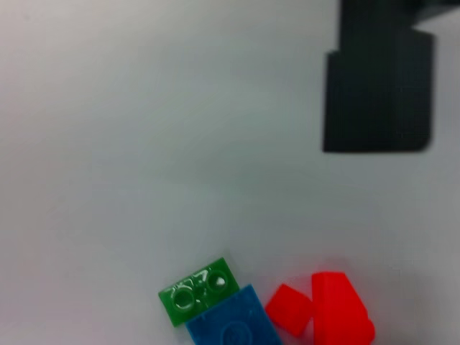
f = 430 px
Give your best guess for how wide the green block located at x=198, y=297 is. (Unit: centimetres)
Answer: Approximately 1.6 cm.
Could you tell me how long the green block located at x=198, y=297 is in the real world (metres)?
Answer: Somewhere around 0.032 m.
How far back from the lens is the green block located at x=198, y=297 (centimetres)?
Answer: Maybe 18.7 cm.
